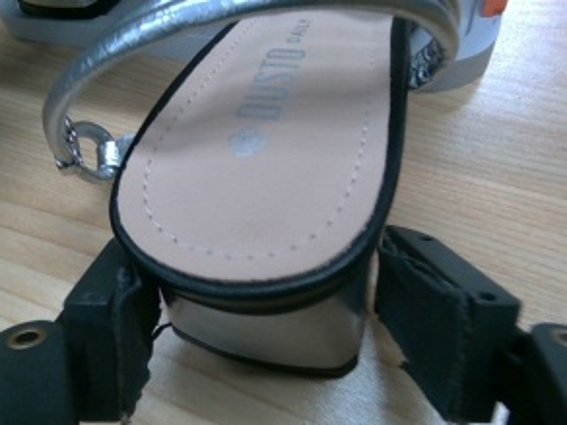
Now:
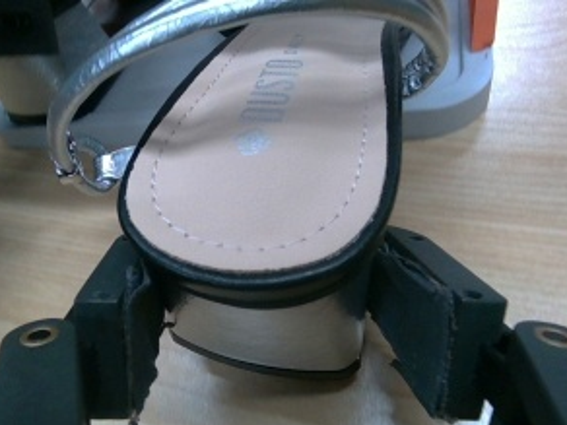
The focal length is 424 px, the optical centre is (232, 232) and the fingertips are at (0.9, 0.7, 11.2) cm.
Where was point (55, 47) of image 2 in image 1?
out of view
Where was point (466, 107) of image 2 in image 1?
[465, 67]
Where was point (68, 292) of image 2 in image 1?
[56, 189]
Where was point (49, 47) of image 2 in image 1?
out of view
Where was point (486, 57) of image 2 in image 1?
[494, 23]
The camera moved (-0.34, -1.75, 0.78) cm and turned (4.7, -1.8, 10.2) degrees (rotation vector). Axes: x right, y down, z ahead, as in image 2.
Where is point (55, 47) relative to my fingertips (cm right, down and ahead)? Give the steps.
Same point in image 1: out of view, so can't triangulate
Estimated depth ≈ 16.5 cm
Right of the camera = (x - centre x) × depth / focal length = (55 - 232) × 16.5 / 424 = -6.9 cm
Down from the camera = (y - centre y) × depth / focal length = (47 - 232) × 16.5 / 424 = -7.2 cm
From the fingertips = (right, down, depth) - fingertips = (-6.9, -7.2, 16.5) - (0.9, 0.7, 11.2) = (-7.8, -7.9, 5.3) cm
Between the fingers? no
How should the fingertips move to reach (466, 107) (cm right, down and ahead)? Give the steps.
Same point in image 1: (465, 67)
Lens distortion: small
Corrected for the turn = (465, 67) rotated by (-4.7, 1.8, -10.2) degrees = (445, 65)
Shift in y = 65 - 107 = -42 px
Pixels from centre = 65 - 232 = -167 px
Depth = (focal length × move down - pixels from centre × move ahead) / shift = (424 × (-1.75) - (-167) × 0.78) / (-42) = (-742 - (-130.26)) / (-42) = -611.74 / (-42) = 14.6 cm
Right of the camera = (x - centre x) × depth / focal length = (466 - 232) × 14.6 / 424 = 8.1 cm
Down from the camera = (y - centre y) × depth / focal length = (107 - 232) × 14.6 / 424 = -4.3 cm
From the fingertips = (right, down, depth) - fingertips = (8.1, -4.3, 14.6) - (0.9, 0.7, 11.2) = (7.2, -5.0, 3.4) cm
Between the fingers? no
